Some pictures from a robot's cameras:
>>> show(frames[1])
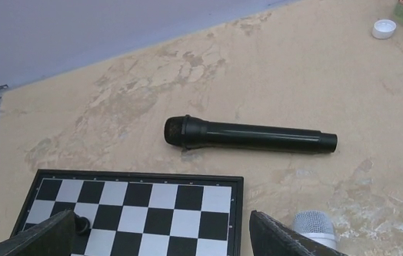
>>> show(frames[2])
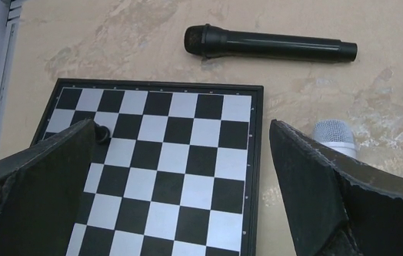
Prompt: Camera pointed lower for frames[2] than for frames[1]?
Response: yes

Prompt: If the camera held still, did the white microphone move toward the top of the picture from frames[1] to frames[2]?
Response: yes

